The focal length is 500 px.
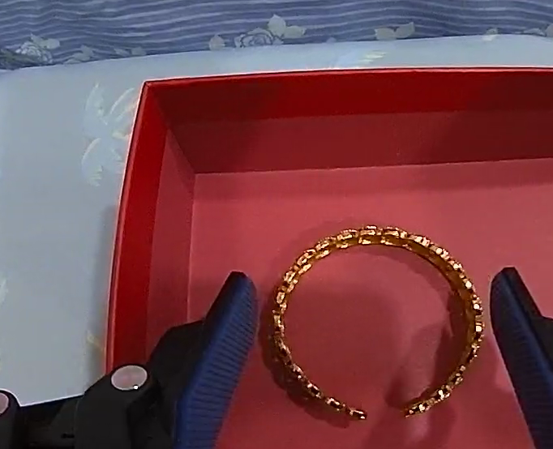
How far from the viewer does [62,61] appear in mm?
242

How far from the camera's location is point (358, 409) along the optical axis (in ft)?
0.436

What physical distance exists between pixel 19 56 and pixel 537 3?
271 mm

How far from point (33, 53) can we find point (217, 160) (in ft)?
0.512

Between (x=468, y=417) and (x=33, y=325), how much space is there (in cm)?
14.1

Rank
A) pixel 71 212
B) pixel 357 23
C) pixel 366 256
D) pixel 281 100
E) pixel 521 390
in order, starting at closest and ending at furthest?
pixel 521 390, pixel 281 100, pixel 366 256, pixel 71 212, pixel 357 23

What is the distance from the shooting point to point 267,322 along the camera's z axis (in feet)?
0.480

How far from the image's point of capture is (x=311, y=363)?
0.461ft

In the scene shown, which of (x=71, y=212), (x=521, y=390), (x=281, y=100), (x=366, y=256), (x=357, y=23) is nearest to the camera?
(x=521, y=390)

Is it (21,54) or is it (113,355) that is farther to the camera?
(21,54)

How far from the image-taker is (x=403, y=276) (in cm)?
14.6

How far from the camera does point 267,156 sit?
0.506 ft

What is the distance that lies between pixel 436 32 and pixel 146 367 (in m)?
0.205

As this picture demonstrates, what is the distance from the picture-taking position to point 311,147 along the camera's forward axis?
0.490 ft

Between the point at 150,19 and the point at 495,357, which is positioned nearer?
the point at 495,357

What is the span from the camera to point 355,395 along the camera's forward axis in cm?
13.5

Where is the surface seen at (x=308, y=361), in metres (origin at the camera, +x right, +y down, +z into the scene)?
(0.008, 0.040, 0.141)

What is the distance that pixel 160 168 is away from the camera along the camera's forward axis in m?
0.135

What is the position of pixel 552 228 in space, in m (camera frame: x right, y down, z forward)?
(0.088, 0.003, 0.144)

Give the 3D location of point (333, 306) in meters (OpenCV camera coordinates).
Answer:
(0.016, 0.024, 0.145)

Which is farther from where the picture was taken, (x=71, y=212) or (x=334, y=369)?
(x=71, y=212)

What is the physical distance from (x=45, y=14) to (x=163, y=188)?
0.494 ft

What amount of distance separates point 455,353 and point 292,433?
0.052m
